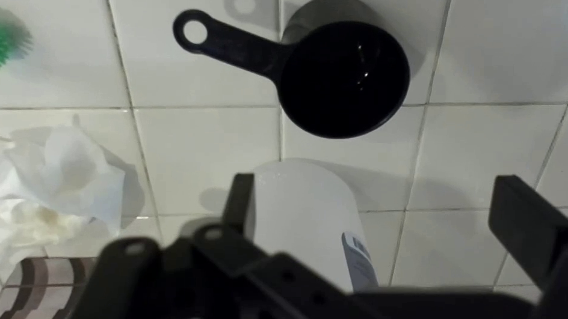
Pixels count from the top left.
So how far away from us is the translucent white pitcher @ (x=300, y=210) in this picture? I'd estimate 32.0 cm.
The spot at pixel (x=48, y=308) and the black measuring cup @ (x=342, y=80): distance? I get 30.9 cm.
What's the z-distance of the black measuring cup @ (x=342, y=80) from the camera? Roughly 30.5 cm.
Could you check if the spot at pixel (x=48, y=308) is closer to the camera than 70 cm? (Y/N) Y
What is the depth value of the spot at pixel (x=511, y=35)? Its depth is about 29.9 cm.
Is the camera more than 70 cm away from the spot at pixel (x=56, y=215)? (Y/N) N
